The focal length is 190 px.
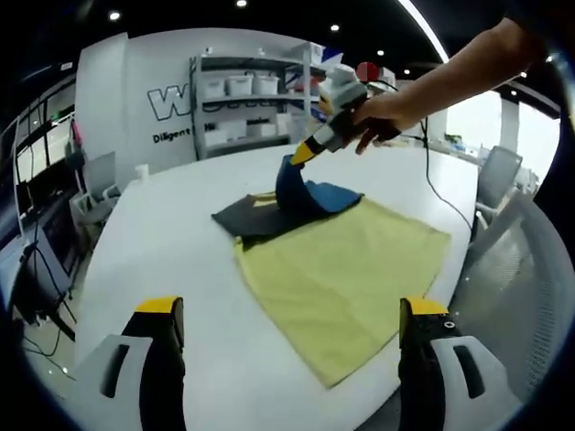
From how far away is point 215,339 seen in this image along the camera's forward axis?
0.551 feet

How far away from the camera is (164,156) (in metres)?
2.113

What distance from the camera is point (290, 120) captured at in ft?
8.136

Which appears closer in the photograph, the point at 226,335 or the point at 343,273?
the point at 226,335

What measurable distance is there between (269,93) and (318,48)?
1.342 m

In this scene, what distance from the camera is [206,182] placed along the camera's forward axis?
2.101 feet

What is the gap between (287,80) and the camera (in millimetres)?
2694

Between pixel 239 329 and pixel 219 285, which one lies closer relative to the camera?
pixel 239 329

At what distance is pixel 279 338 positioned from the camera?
0.570 ft

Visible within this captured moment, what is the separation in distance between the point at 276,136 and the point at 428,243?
2.398 m

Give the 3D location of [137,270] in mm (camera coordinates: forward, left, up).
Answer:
(252, 259, -95)

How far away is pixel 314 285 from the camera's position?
238mm

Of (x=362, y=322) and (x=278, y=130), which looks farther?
(x=278, y=130)

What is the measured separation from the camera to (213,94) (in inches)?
69.14

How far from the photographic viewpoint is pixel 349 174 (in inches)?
25.70

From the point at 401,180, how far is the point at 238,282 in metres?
0.628

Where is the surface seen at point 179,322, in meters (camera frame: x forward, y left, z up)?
(0.079, 0.057, -0.056)

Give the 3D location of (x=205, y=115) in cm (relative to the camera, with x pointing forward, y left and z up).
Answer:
(224.8, 113.4, 136.1)

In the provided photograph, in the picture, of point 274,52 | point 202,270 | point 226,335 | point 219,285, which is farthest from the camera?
point 274,52

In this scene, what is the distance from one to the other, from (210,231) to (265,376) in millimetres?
287

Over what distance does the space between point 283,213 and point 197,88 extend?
1970 mm

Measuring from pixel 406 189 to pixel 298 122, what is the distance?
1987 mm

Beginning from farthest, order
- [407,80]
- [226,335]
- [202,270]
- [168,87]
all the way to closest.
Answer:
1. [407,80]
2. [168,87]
3. [202,270]
4. [226,335]
